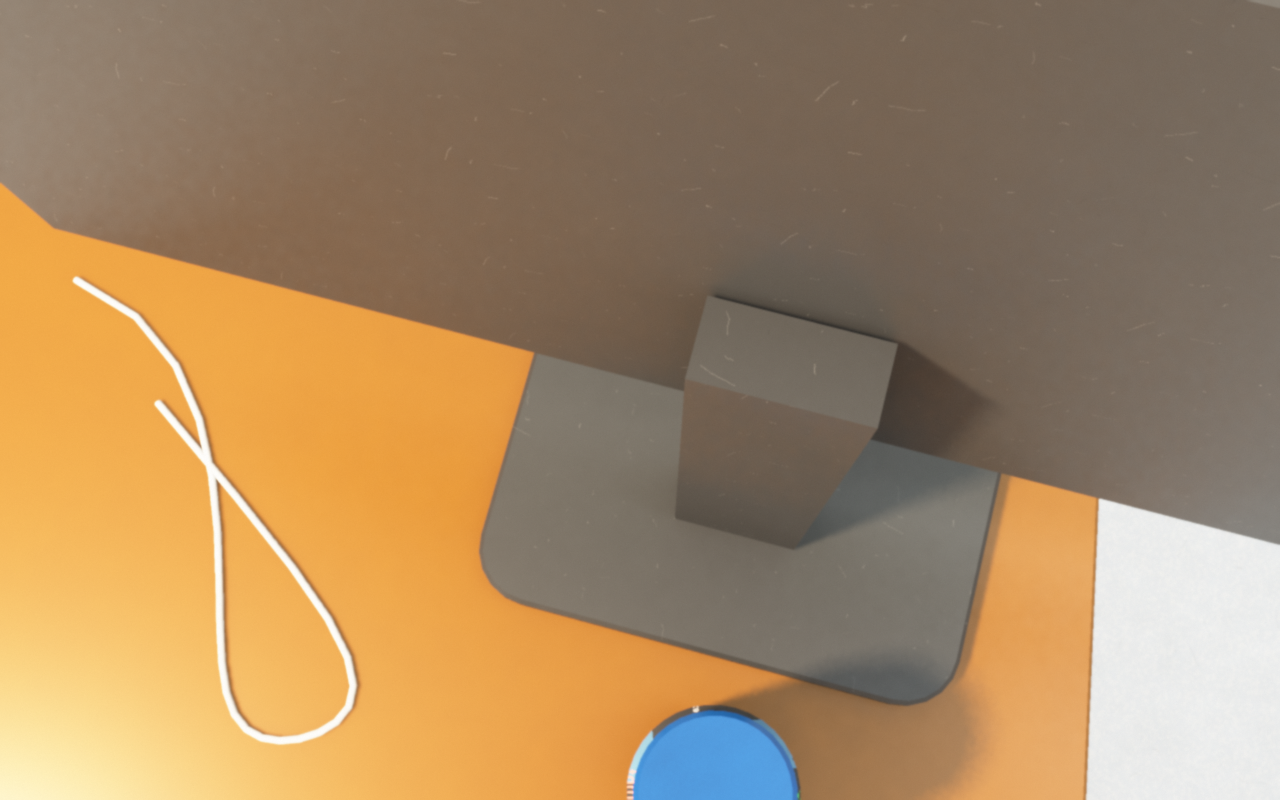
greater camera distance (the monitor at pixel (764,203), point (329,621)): point (329,621)
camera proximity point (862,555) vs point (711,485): point (711,485)
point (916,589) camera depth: 27.0 in
